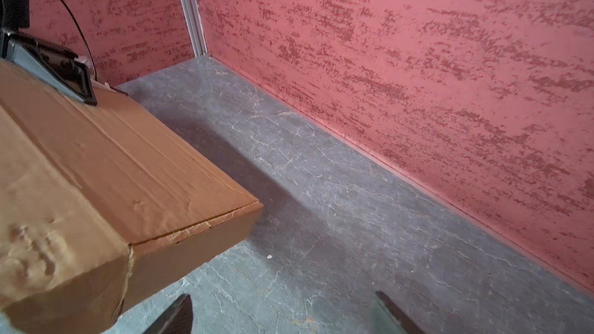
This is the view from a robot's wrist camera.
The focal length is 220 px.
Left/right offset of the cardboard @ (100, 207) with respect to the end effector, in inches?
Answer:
left 4.1
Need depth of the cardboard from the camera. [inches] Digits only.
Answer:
5.3
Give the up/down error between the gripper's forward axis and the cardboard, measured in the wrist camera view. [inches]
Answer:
up 0.5
